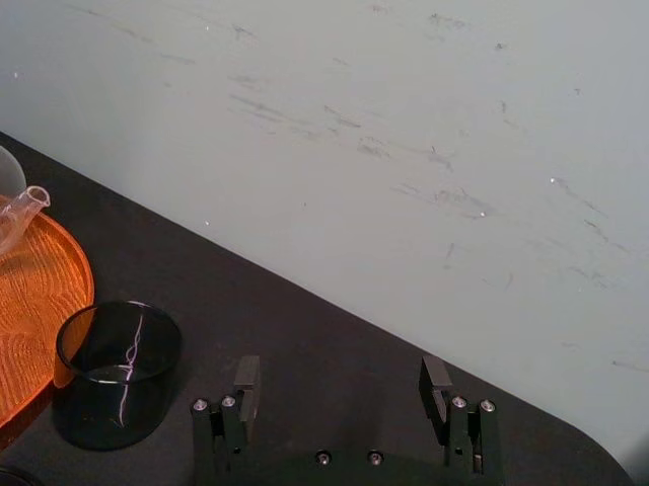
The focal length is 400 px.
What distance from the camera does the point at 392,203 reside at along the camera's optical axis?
0.390 meters

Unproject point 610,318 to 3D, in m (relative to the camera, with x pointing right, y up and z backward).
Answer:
(0.268, -0.066, -0.373)

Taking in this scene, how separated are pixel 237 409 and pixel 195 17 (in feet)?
1.239

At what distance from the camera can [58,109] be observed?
0.466 meters

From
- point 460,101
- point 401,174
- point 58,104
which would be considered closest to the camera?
point 460,101

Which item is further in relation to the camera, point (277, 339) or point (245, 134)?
point (245, 134)

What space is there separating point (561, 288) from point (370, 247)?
0.607ft

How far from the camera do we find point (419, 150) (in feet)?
1.203

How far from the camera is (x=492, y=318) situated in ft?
1.325

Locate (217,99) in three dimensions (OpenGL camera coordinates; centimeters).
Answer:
(-11.1, 15.1, -40.2)

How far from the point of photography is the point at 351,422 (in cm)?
30.6

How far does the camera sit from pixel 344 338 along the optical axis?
392mm

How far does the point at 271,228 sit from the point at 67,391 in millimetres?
256

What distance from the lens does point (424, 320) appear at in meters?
0.424

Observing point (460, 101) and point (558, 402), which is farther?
point (558, 402)

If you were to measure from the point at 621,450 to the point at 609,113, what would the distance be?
0.345 m

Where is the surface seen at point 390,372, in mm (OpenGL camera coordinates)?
(60, -115, -373)

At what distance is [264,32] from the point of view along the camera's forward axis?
1.206 ft

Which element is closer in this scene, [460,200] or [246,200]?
[460,200]

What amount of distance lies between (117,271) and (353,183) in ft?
0.769

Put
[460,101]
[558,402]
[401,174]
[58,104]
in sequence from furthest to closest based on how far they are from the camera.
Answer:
[58,104] → [558,402] → [401,174] → [460,101]

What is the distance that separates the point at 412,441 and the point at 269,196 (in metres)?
0.267

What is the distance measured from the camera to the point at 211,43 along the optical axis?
0.385m
